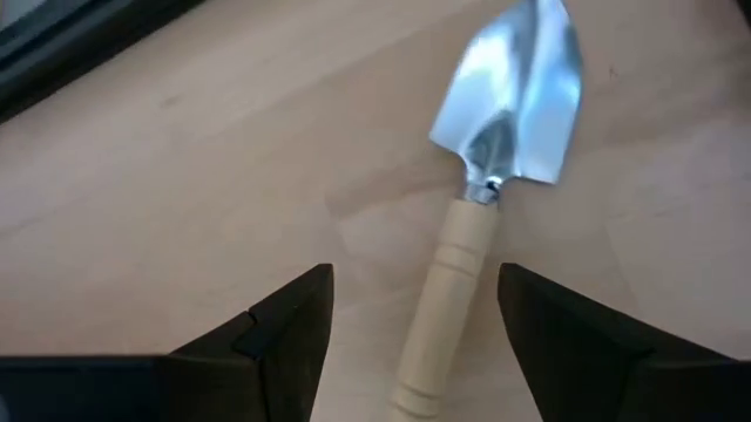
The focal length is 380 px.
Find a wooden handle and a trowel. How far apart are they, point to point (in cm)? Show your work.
Wooden handle: at (467, 233), depth ≈ 14.0 cm
Trowel: at (507, 115), depth ≈ 13.8 cm
Gap across the image ≈ 4.6 cm
Depth gap = 14.0 - 13.8 = 0.2 cm
Total distance = √(gap across the image² + depth gap²) = √(4.6² + 0.2²) = 4.6 cm
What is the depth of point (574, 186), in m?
0.137
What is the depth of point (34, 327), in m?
0.222
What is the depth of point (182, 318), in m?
0.190
